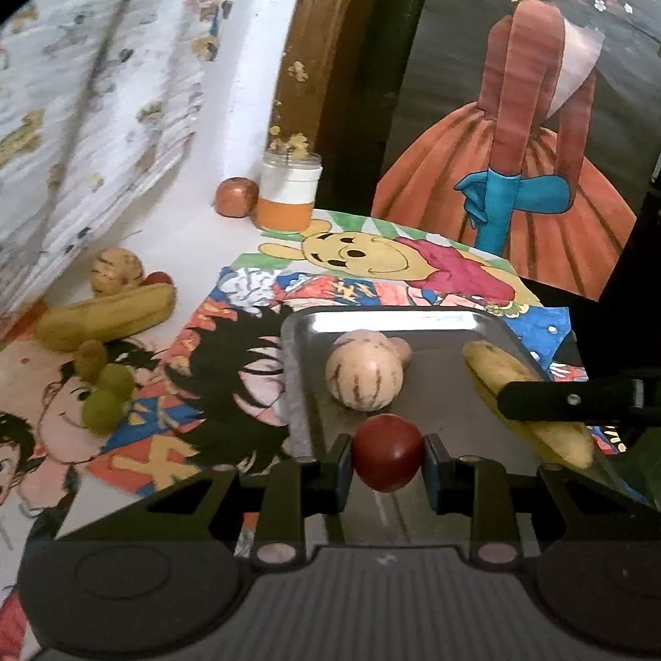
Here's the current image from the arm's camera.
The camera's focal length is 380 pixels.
If we keep only the pixel columns to the left of the pale striped round fruit at (361,370)'s center, is the reddish fruit at (236,197)'s center kept?

yes

If pixel size alone were used to judge real size, would that method underestimate or overestimate the orange-and-white jar relative to the pale striped round fruit at (361,370)?

underestimate

Seen from the camera, does reaching the small red tomato at (387,451) from its left put the hand between the orange-and-white jar and the small red tomato at (387,451)?

yes

Which of the orange-and-white jar or the small red tomato at (387,451) has the larger y coordinate if y increases downward in the image?

the small red tomato

Reading the photo as a north-up map, which of the small red tomato at (387,451) or the orange-and-white jar would you reach first when walking in from its southern edge?

the small red tomato

To bring the camera into contact with one of the small red tomato at (387,451) or the orange-and-white jar, which needs less travel?

the small red tomato

